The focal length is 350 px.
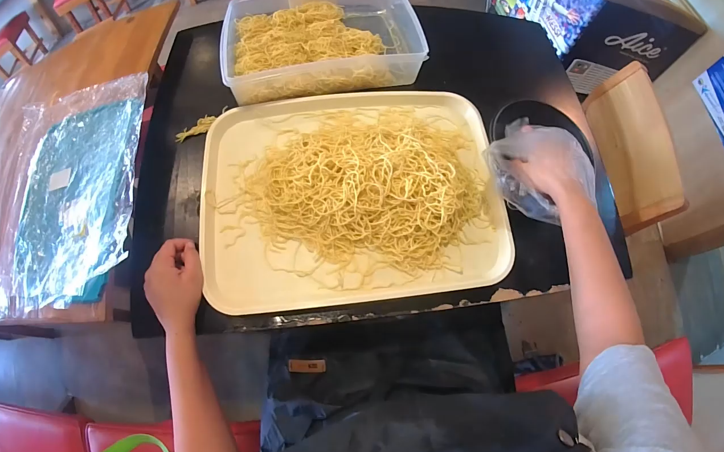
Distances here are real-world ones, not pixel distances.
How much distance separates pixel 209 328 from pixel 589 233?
0.478 m

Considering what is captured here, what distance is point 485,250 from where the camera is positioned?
0.451 metres

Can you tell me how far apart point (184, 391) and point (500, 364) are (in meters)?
0.478

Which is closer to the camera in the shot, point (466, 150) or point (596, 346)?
point (596, 346)

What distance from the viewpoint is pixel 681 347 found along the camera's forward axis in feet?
2.044

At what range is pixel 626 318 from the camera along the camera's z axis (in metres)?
0.292

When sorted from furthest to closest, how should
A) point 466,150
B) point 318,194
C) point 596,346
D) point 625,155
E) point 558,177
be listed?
point 625,155
point 466,150
point 318,194
point 558,177
point 596,346

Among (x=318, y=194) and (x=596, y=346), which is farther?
(x=318, y=194)

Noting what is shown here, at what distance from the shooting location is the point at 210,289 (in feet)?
1.366

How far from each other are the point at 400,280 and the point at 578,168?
262 mm

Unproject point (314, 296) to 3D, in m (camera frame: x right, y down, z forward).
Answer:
(-0.059, 0.086, 0.421)

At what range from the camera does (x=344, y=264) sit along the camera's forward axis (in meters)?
0.436

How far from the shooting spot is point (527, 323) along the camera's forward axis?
1.108m

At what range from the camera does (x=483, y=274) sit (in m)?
0.440

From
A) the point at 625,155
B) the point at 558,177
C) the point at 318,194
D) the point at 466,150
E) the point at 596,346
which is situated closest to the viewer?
the point at 596,346

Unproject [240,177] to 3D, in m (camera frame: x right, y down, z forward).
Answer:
(-0.169, -0.070, 0.465)

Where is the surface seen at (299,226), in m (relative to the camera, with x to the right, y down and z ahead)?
(-0.079, 0.000, 0.436)

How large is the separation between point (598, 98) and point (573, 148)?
45.2 cm

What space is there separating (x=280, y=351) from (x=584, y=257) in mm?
481

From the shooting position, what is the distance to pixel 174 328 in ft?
1.163

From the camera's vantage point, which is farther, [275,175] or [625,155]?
[625,155]

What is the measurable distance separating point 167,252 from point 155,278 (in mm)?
37

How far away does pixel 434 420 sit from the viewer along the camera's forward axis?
0.234m
